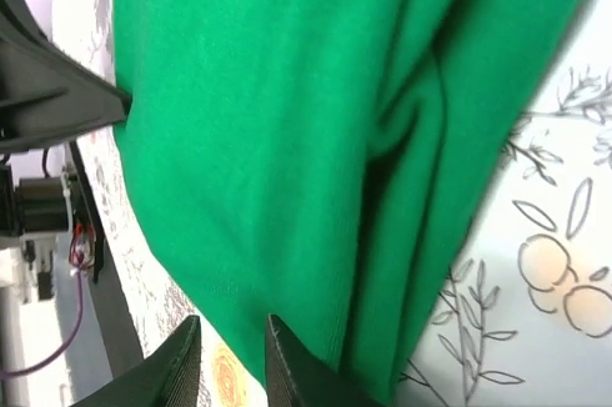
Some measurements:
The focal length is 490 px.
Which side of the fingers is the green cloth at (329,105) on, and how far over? Right: 2.2 centimetres
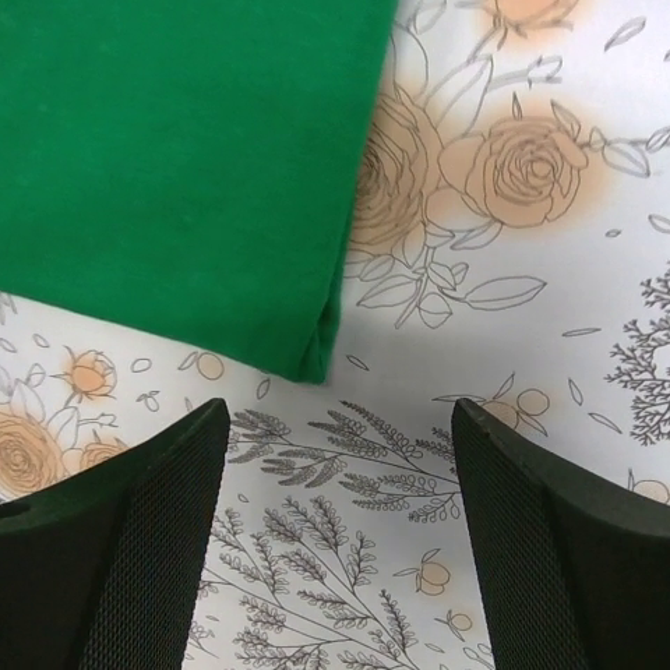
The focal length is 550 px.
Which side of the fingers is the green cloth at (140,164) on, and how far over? Left: 5.4 centimetres
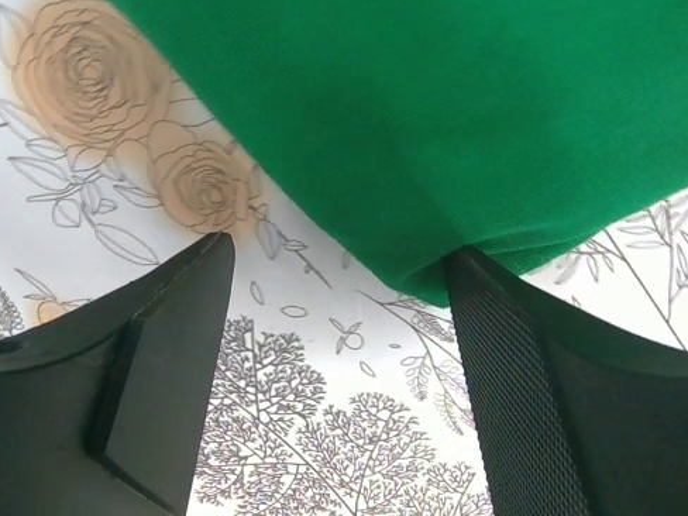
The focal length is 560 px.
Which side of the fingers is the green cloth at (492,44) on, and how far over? Right: 3.8 centimetres
